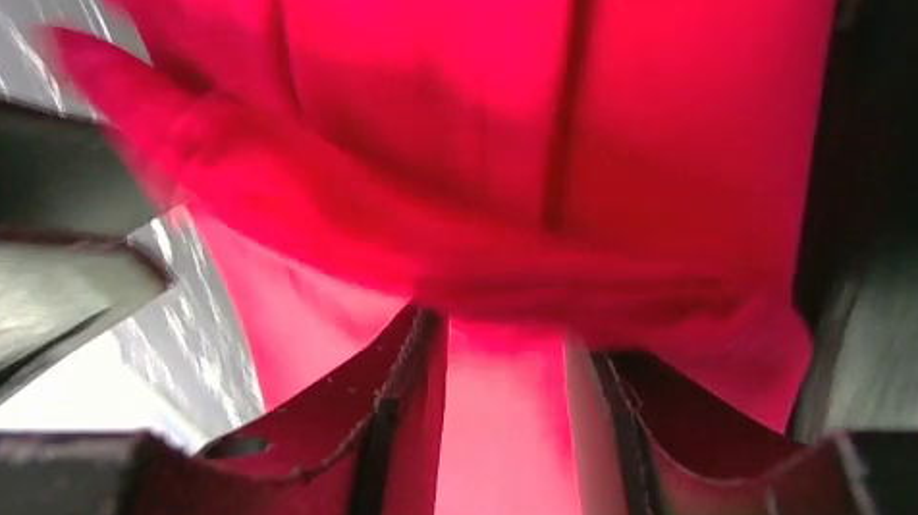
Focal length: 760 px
Q: How far are you from the red cloth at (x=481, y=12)? Measure from the fingertips. (Unit: centimetres)
A: 5.9 centimeters
